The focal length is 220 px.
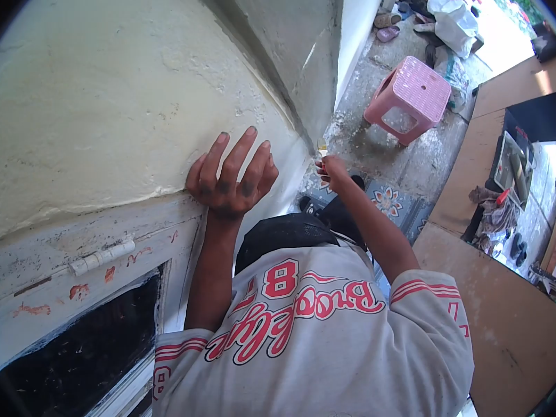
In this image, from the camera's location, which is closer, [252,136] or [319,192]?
[252,136]

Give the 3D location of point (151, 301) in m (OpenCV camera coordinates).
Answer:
(-0.219, 0.159, 0.298)

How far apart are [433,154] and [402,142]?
261 millimetres

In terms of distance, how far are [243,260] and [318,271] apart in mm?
168

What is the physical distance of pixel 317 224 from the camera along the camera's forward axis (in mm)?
443

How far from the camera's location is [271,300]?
29.3 centimetres

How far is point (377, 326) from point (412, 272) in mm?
160

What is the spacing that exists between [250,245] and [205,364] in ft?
0.84

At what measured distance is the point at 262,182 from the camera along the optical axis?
281 millimetres

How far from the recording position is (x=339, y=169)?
52.3cm

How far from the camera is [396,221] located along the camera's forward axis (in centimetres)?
124.8

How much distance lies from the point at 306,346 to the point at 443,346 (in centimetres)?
16.3

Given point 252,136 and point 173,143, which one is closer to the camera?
point 173,143

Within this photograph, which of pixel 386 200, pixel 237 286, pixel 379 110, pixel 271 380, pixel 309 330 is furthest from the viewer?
pixel 386 200

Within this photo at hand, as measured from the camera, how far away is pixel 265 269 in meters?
0.39

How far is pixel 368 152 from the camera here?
1231mm

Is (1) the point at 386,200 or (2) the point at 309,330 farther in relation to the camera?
(1) the point at 386,200

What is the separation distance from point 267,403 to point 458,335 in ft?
0.77

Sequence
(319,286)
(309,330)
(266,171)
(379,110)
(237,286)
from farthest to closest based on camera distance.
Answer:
1. (379,110)
2. (237,286)
3. (319,286)
4. (266,171)
5. (309,330)

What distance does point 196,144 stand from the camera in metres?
0.23

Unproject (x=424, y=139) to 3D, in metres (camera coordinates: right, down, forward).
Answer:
(0.979, -0.466, 1.134)

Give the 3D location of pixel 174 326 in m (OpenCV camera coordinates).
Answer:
(-0.243, 0.274, 0.400)

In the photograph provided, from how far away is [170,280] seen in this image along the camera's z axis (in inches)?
12.42
